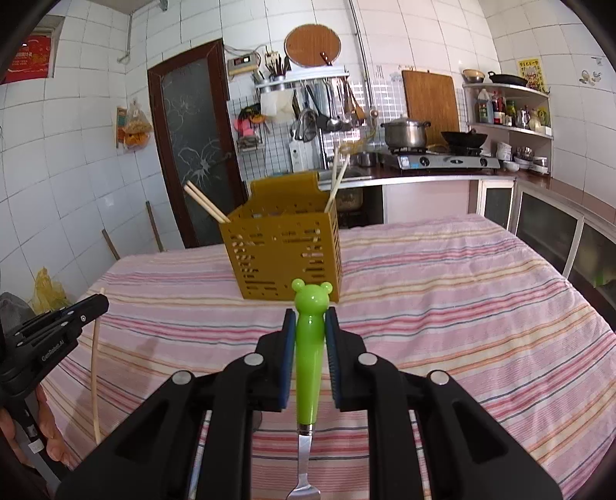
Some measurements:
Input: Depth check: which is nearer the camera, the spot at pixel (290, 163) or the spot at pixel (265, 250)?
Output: the spot at pixel (265, 250)
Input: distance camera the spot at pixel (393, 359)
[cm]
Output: ~21.8 cm
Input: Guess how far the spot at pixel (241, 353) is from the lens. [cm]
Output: ~25.5 cm
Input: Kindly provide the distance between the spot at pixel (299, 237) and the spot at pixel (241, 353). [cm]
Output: ~15.8 cm
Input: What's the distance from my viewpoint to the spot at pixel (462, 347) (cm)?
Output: ~20.4 cm
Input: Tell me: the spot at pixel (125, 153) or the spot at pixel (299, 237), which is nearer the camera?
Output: the spot at pixel (299, 237)
